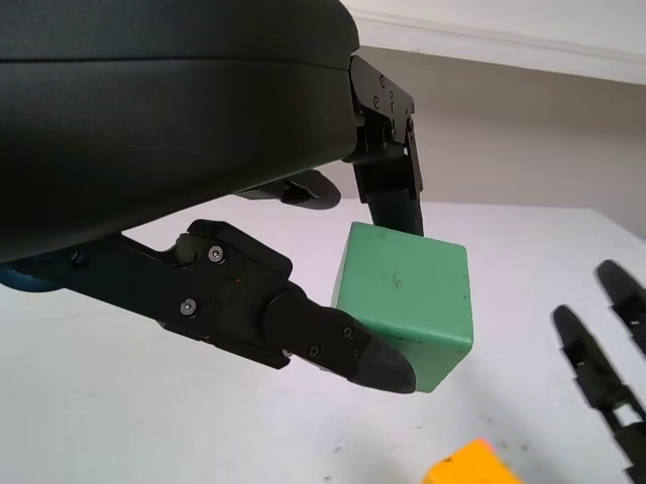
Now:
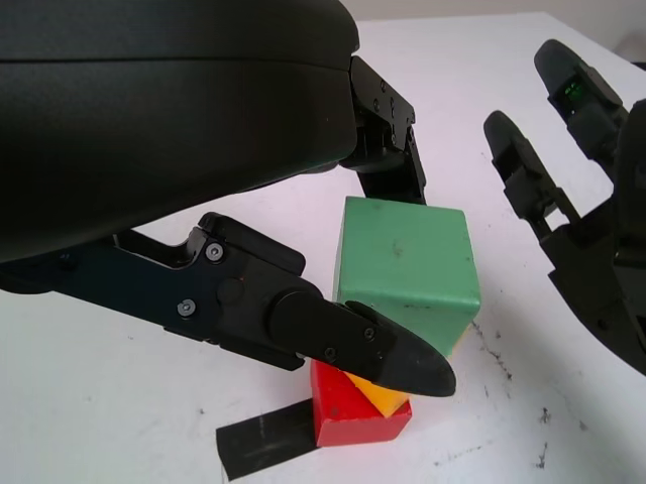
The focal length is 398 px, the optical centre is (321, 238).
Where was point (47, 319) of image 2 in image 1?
[157, 427]
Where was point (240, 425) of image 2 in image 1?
out of view
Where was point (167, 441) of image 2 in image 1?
out of view
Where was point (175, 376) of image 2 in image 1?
out of view
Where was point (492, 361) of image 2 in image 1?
out of view
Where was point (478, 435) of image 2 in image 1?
out of view
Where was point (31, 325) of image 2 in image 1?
[144, 431]
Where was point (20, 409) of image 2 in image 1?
out of view
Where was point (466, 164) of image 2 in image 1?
[515, 333]
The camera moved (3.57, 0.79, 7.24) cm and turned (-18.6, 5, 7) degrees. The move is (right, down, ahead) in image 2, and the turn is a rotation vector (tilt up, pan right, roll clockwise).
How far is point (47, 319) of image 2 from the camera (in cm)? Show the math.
In image 1: (157, 427)
Lens distortion: small
With the camera's turn undone = (157, 427) rotated by (18.6, -5, -7) degrees = (149, 308)
Disparity in x = 149 − 47 = 102 px
Pixels from centre = 149 − 321 = -172 px
Depth = (focal length × move right − pixels from centre × move ahead) ÷ disparity = (398 × 3.57 − (-172) × 7.24) ÷ 102 = (1420.86 − (-1245.28)) ÷ 102 = 2666.14 ÷ 102 = 26.1 cm
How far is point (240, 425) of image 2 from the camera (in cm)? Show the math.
In image 1: out of view, so can't triangulate
Depth by eye ≈ 23.6 cm
